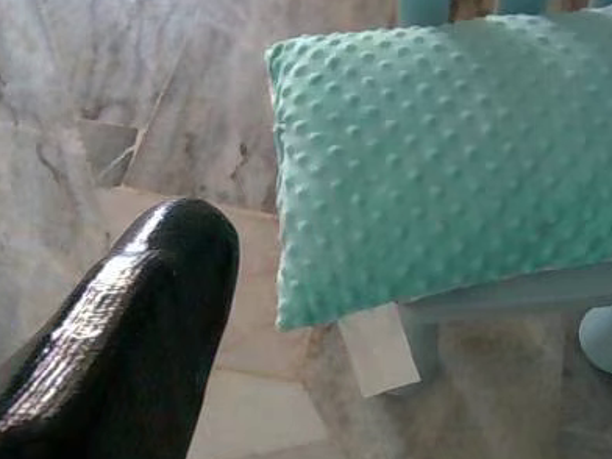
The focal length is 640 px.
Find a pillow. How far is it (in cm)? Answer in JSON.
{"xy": [542, 139], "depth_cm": 46.8}
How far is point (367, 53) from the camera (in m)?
0.511
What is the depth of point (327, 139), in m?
0.481
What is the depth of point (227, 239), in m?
0.094
